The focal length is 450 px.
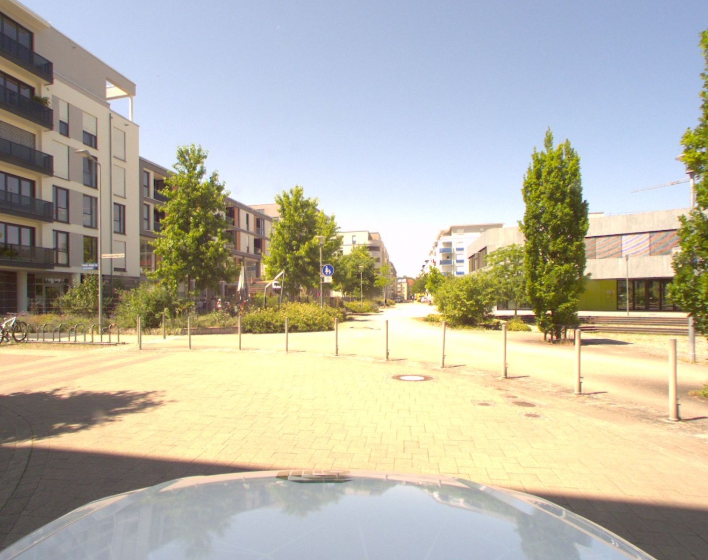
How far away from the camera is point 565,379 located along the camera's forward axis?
8.30 meters

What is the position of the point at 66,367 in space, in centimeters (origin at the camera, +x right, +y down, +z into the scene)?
(-676, 201, 984)

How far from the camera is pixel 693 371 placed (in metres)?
9.62

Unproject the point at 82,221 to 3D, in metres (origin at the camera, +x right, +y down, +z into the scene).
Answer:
(-18.68, -3.95, 29.24)

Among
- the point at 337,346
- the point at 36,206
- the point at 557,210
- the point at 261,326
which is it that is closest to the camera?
the point at 337,346

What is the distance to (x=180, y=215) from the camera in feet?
70.1

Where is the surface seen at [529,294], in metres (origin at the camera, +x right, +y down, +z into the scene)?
(5.56, 0.47, 15.40)

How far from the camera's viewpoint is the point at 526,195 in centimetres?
1579

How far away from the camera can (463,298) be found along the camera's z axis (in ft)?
73.0

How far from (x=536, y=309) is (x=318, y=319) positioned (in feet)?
31.2

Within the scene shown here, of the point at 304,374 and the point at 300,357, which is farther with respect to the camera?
the point at 300,357

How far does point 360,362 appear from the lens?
1063 centimetres

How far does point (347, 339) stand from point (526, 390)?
874cm

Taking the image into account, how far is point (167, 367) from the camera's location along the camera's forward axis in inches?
383

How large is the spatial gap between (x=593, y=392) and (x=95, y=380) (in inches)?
344

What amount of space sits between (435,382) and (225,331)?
1257 cm

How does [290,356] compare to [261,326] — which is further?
[261,326]

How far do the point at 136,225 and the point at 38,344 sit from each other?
74.5ft

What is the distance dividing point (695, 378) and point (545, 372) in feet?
7.80

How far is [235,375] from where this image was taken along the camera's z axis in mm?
8758

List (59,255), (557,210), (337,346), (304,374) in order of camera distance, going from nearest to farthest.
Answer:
(304,374) < (337,346) < (557,210) < (59,255)

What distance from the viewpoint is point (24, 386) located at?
25.6 ft

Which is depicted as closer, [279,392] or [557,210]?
[279,392]
